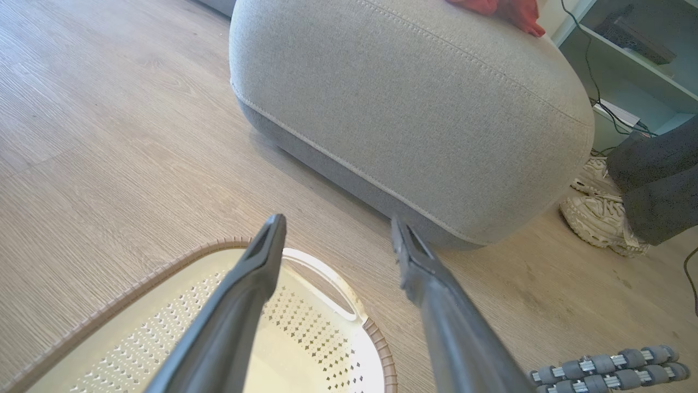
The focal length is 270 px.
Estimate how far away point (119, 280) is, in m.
0.341
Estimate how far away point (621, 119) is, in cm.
118.4
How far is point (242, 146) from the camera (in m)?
0.566
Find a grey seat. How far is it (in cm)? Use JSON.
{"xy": [409, 109], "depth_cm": 35.5}
